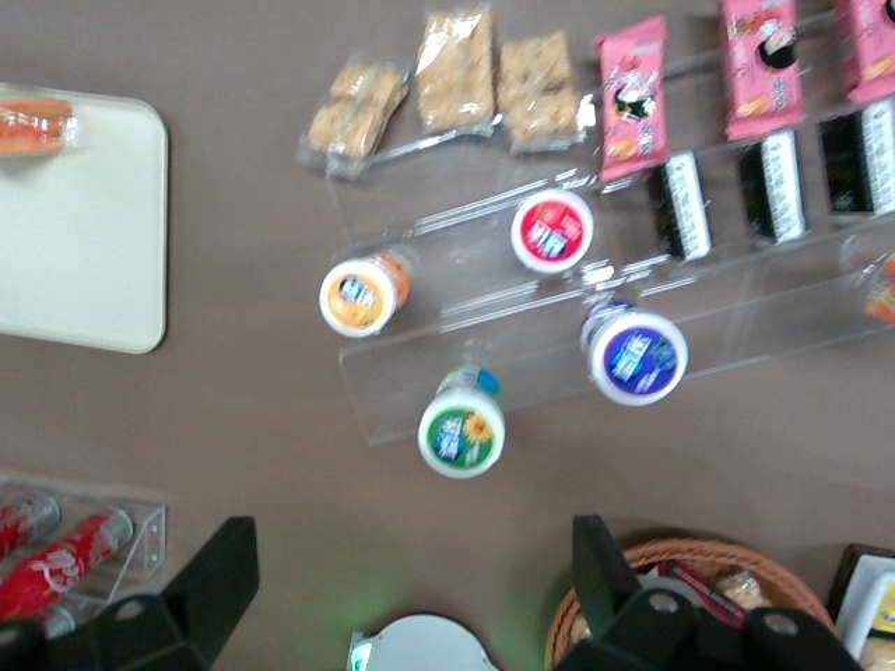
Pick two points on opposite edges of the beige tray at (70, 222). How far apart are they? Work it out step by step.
Physical span ≈ 27.3 cm
Opposite edges: (84, 94), (84, 345)
Apparent span = 345 - 94 = 251 px
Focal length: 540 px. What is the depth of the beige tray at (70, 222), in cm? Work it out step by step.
Distance from the camera = focal length × physical span / apparent span = 540 × 27.3 / 251 = 58.7 cm
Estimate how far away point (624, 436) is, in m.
0.572
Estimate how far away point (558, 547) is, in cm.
60.6
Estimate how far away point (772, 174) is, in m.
0.374
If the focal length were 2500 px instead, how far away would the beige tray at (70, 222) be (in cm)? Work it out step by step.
Distance from the camera = focal length × physical span / apparent span = 2500 × 27.3 / 251 = 271.9 cm
